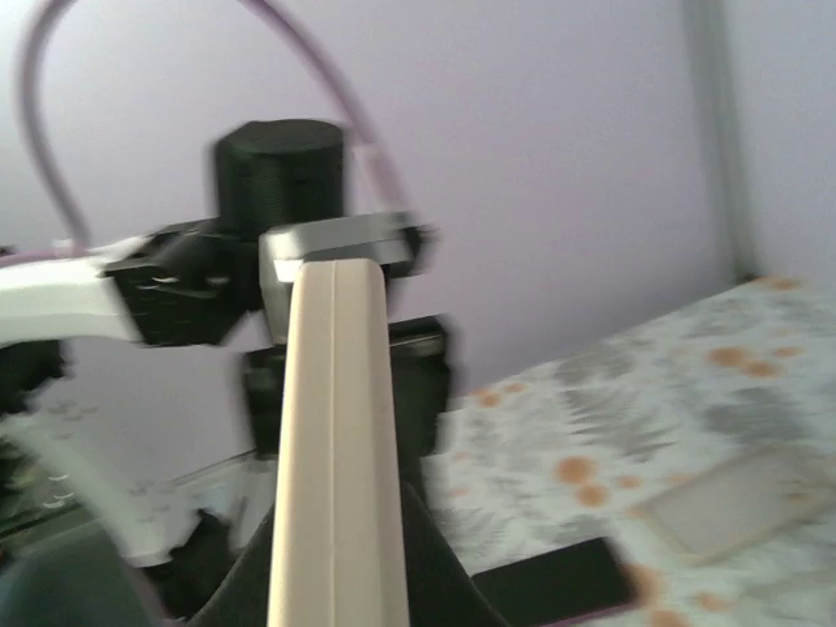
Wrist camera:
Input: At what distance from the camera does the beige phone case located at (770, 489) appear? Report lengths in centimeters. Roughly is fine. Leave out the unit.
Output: 50
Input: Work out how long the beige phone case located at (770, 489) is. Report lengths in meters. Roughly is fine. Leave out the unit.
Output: 0.15
